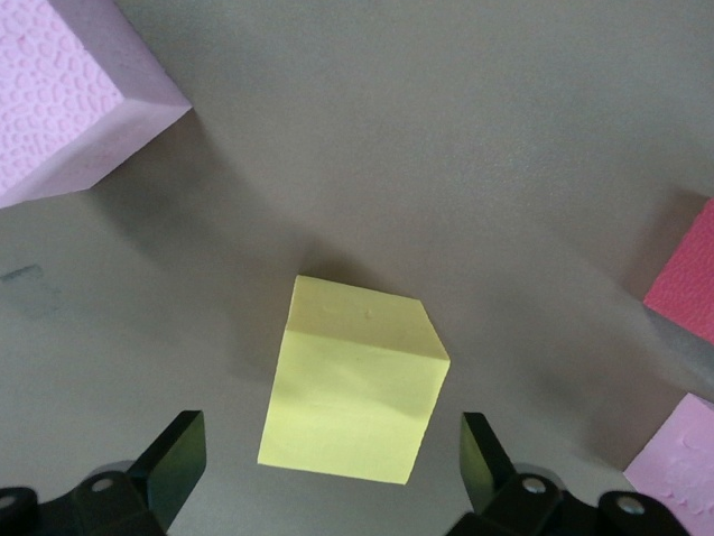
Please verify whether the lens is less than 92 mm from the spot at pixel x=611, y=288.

no

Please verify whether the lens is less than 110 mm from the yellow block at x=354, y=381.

no

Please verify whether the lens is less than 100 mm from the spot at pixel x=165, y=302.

no

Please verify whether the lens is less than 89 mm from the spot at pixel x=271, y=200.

no

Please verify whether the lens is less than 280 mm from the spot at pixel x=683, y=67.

yes

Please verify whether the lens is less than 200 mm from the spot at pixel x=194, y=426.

yes

